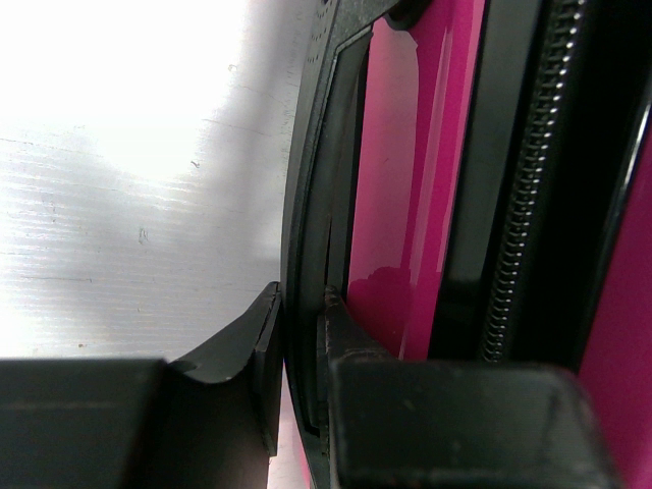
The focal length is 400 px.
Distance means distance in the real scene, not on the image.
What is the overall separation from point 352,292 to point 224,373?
0.062m

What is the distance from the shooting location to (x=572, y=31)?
0.074 metres

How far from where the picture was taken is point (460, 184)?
0.290 feet

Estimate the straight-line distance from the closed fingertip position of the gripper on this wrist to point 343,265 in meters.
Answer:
0.028

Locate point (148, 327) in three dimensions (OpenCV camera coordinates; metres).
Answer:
(-0.071, 0.033, 0.166)

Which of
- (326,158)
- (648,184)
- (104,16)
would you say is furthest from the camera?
(104,16)

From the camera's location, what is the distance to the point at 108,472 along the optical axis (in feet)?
0.104

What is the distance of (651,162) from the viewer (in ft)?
0.232

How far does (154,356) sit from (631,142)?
6.84 inches

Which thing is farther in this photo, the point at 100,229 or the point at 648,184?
the point at 100,229

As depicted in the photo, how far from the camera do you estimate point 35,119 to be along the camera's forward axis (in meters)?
0.126

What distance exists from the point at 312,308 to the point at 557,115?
76 millimetres

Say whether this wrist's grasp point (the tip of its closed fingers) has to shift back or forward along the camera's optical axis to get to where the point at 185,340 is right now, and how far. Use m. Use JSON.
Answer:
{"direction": "forward", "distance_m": 0.025}

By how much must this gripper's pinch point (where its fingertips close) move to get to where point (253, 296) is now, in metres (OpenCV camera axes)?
(-0.024, 0.005, 0.033)

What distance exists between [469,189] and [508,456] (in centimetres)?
6.8

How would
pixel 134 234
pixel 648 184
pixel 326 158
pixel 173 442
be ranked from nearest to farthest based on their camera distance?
pixel 173 442 → pixel 648 184 → pixel 326 158 → pixel 134 234

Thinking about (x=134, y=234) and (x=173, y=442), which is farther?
(x=134, y=234)

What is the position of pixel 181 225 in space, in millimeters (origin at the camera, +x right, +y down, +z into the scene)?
(-54, -9, 157)

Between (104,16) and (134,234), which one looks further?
(134,234)

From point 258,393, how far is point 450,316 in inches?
1.87

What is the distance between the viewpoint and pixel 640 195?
0.072 meters

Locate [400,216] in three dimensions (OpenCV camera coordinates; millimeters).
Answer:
(22, -8, 104)

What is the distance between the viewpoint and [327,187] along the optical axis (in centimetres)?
10.5

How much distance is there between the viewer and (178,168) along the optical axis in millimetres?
150

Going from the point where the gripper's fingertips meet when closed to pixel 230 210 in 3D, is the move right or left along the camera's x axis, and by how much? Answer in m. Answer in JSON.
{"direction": "left", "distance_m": 0.030}

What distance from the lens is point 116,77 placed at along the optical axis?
132 millimetres
